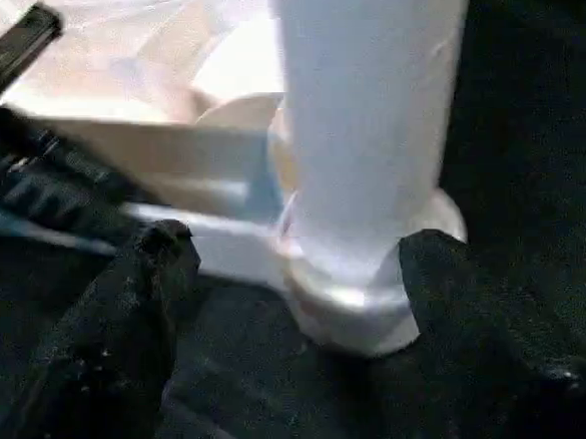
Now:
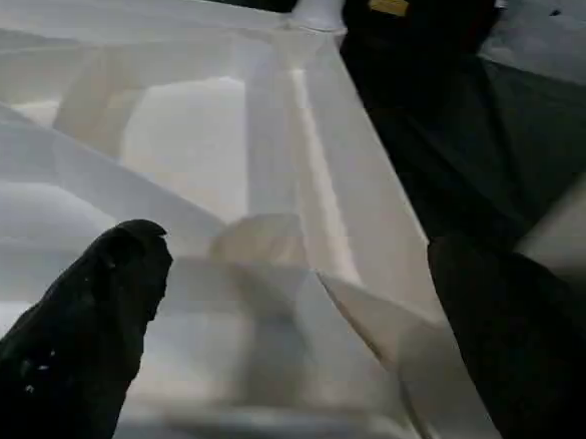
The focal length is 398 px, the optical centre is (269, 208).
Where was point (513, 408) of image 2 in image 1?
on the gripper
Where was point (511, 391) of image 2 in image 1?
on the gripper
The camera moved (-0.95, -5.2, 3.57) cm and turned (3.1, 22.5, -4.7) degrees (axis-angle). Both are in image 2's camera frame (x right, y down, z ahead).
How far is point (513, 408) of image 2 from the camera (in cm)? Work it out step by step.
Same point in image 1: it moves with the camera, so can't triangulate
Depth ≈ 6.8 cm
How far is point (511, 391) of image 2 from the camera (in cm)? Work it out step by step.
Same point in image 1: it moves with the camera, so can't triangulate
Depth ≈ 6.8 cm
